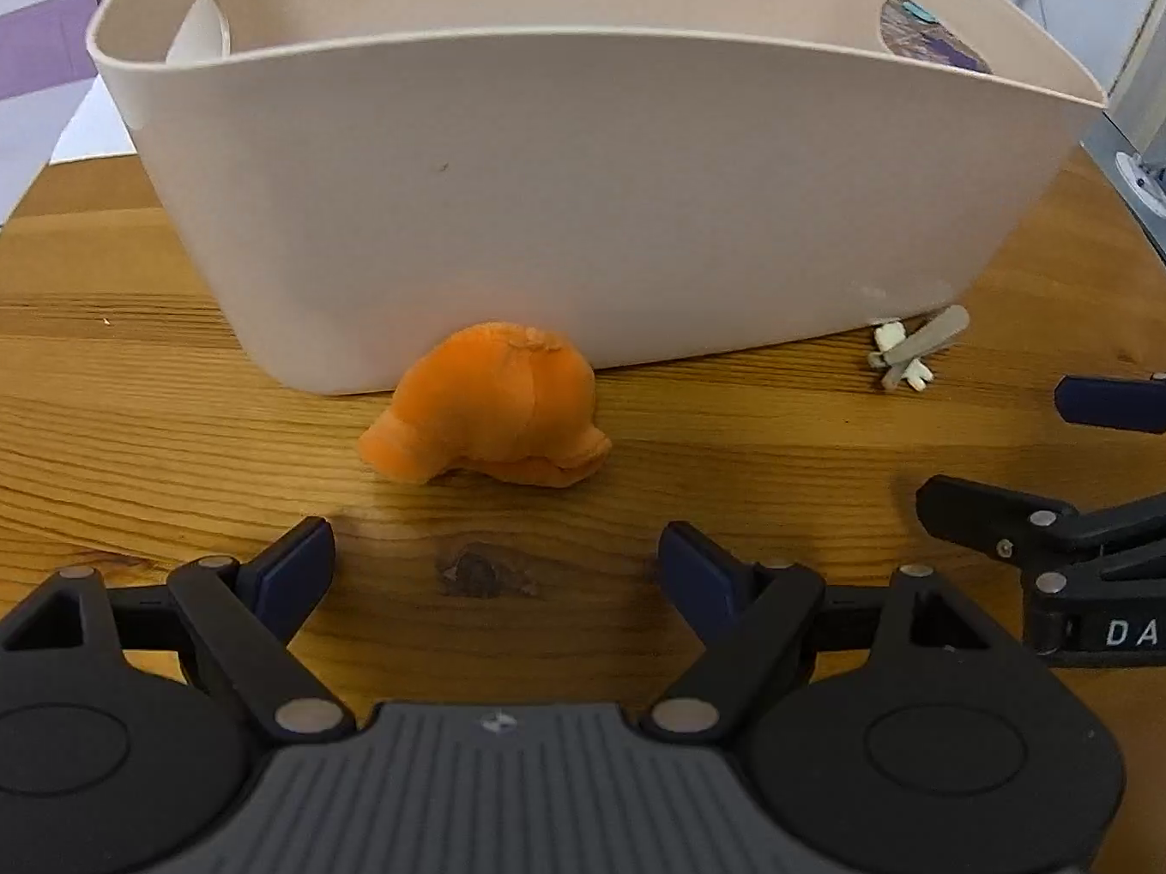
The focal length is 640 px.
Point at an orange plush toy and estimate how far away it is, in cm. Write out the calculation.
Position in the image: (499, 402)
Opposite edges: (392, 401), (593, 406)
Apparent span = sqrt((593 - 392)^2 + (406 - 401)^2) = 201 px
True span: about 4.8 cm
Depth = focal length * true span / apparent span = 640 * 4.8 / 201 = 15.3 cm
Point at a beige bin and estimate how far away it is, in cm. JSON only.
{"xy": [614, 100], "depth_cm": 9.9}
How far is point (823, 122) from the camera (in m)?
0.108
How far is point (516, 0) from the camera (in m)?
0.263
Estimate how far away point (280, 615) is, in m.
0.107
